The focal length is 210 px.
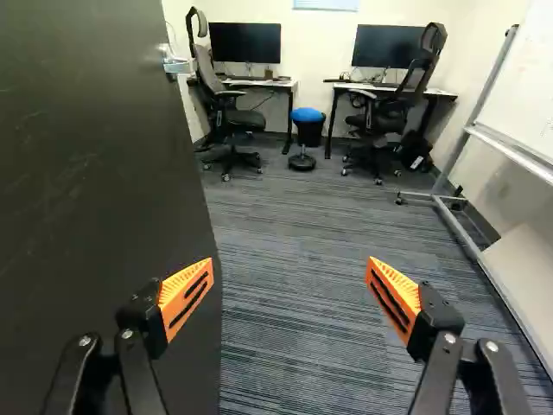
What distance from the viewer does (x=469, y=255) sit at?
139.2 cm

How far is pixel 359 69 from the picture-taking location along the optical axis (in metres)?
2.482

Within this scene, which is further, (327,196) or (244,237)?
(327,196)

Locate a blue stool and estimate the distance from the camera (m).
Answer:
(308, 116), 1.956 m

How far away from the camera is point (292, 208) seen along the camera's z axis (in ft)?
5.810

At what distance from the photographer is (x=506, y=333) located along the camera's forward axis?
3.222 ft

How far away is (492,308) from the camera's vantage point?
1.091m

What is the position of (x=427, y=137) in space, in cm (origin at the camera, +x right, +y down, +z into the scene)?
(180.9, -100.7, 257.1)

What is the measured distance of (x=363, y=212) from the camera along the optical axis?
1.761 metres

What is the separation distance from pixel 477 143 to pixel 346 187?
115.0 centimetres

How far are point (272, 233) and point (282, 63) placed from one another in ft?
7.604

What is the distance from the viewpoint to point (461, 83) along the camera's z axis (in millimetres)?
2031

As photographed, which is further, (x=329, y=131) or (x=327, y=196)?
(x=329, y=131)

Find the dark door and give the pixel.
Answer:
(95, 190)

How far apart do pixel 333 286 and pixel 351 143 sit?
2.474m

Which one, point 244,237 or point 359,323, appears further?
point 244,237

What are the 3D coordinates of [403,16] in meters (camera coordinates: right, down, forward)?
(1.285, -2.155, 2.149)

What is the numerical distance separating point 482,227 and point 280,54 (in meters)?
2.678

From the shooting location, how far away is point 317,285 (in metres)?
1.183
